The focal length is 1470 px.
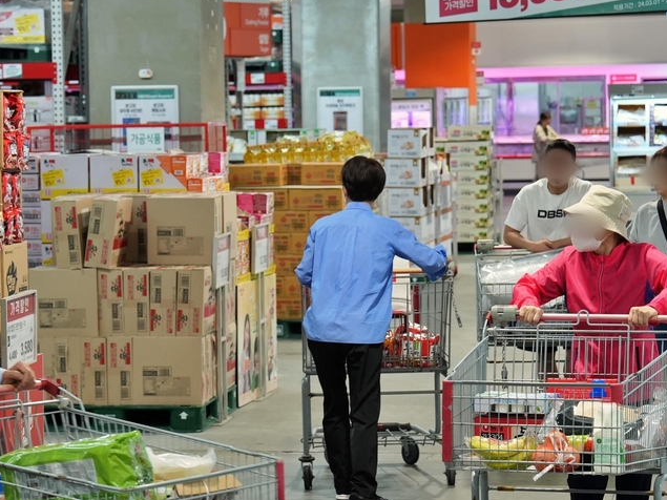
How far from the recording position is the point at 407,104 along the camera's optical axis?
2833 centimetres

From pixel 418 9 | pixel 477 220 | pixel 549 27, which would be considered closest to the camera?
pixel 477 220

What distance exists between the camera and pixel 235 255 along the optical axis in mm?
9635

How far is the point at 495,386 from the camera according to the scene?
518cm

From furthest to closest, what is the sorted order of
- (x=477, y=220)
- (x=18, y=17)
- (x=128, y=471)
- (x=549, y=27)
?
(x=549, y=27), (x=477, y=220), (x=18, y=17), (x=128, y=471)

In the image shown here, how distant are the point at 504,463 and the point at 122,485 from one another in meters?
1.77

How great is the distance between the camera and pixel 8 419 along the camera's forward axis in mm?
4297

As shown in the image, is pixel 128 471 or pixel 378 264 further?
pixel 378 264

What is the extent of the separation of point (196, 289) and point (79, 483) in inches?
221

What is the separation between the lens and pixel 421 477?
26.7ft

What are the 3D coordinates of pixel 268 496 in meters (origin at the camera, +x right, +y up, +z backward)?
(-0.16, -0.60, -3.61)

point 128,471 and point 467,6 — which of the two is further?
point 467,6

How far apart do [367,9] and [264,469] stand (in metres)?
22.0

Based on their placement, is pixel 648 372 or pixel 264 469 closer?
pixel 264 469

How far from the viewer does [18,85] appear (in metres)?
15.0

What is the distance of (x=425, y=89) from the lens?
26277 mm

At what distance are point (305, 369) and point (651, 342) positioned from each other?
293 cm

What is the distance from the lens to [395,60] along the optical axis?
35083mm

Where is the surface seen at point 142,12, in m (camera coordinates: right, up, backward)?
(-1.78, 2.22, -13.67)

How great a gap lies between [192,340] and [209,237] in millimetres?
642

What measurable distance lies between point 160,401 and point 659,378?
15.1 ft

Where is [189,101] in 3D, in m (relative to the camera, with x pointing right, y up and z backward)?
(-1.35, 1.39, -13.75)

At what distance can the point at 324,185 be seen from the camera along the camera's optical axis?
1296cm
